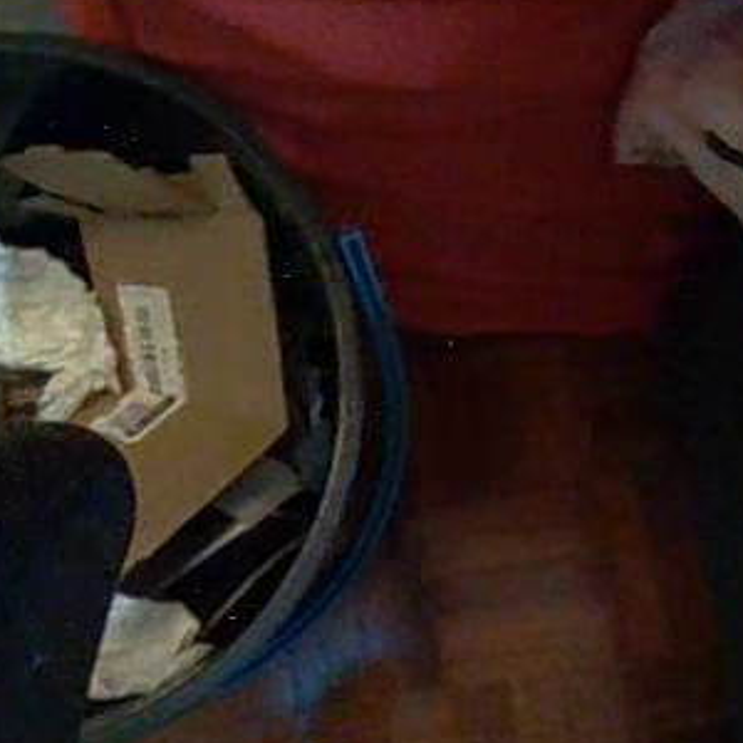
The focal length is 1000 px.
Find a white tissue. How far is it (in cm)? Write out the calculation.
Location: (33, 318)
Opposite edges: (5, 368), (74, 275)
Span in pixels = √((74 − 5)² + (368 − 275)²) = 116 px
True span ≈ 6.3 cm
Depth = focal length × true span / span in pixels = 1000 × 6.3 / 116 = 54.3 cm
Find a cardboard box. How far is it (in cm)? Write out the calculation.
Location: (177, 243)
Opposite edges: (126, 167), (217, 493)
Span in pixels = √((217 − 126)² + (493 − 167)²) = 338 px
True span ≈ 14.9 cm
Depth = focal length × true span / span in pixels = 1000 × 14.9 / 338 = 44.1 cm
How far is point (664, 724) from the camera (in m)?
0.657
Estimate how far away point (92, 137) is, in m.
0.451
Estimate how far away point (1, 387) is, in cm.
56.0
